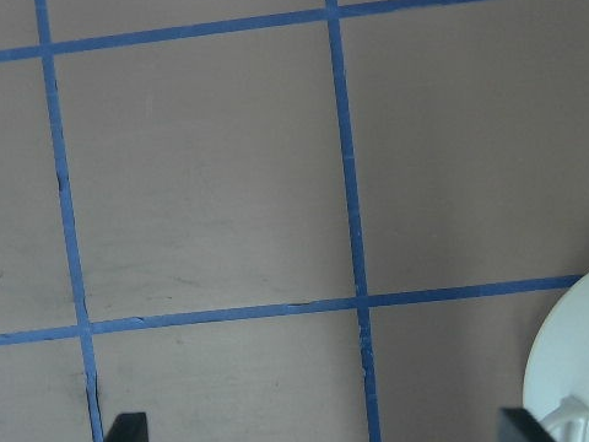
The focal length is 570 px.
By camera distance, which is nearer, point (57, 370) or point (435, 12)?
point (435, 12)

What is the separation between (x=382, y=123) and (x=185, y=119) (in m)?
0.161

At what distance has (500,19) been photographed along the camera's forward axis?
0.453 meters

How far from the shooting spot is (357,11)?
0.454 m

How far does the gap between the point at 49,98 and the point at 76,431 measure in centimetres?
28.7

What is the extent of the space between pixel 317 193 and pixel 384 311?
11.3 centimetres

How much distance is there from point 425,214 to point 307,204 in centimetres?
9.6

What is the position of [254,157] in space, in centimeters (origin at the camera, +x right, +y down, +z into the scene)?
(-3.3, -5.2, 46.6)

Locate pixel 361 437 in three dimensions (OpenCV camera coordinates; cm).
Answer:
(5.7, 18.4, 48.5)

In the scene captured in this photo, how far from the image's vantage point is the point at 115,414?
0.487 m

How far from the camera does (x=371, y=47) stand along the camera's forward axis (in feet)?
1.499

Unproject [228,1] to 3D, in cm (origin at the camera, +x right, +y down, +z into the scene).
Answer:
(-5.3, -17.7, 45.6)

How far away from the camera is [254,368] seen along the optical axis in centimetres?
48.2

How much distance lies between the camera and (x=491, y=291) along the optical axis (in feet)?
1.548

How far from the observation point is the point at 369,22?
455mm

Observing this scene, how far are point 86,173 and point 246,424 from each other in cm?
25.2

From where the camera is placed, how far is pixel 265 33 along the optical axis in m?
0.457

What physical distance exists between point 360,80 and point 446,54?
2.78 inches

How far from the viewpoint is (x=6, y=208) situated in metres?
0.474
